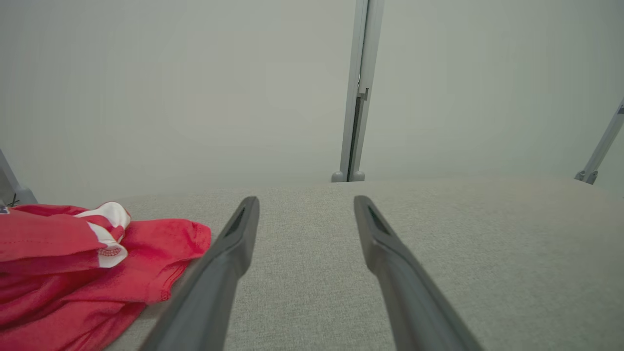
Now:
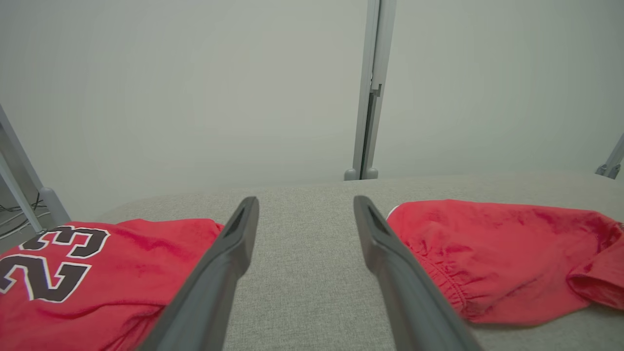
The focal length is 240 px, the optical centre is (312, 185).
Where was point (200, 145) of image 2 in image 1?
[184, 144]
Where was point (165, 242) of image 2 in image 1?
[138, 241]
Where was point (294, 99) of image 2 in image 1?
[281, 100]
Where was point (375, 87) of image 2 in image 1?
[362, 91]
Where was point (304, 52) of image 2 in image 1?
[292, 54]
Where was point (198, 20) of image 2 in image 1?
[184, 18]
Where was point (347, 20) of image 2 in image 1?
[335, 24]
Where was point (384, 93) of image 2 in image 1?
[371, 97]
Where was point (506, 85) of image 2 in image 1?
[489, 92]
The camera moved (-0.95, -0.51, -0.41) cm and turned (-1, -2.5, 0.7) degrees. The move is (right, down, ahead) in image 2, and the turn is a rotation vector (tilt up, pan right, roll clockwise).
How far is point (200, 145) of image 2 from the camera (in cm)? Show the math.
Same point in image 1: (184, 144)
Lens distortion: small
With the camera's turn undone = (184, 144) rotated by (1, 2.5, -0.7) degrees = (196, 142)
Shift in x = 196 − 200 = -4 px, too small to triangulate
Depth ≈ 69.8 cm
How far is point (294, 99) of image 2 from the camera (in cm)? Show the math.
Same point in image 1: (281, 100)
Lens distortion: small
With the camera's turn undone = (281, 100) rotated by (1, 2.5, -0.7) degrees = (290, 96)
Shift in x = 290 − 294 = -4 px, too small to triangulate
Depth ≈ 66.9 cm
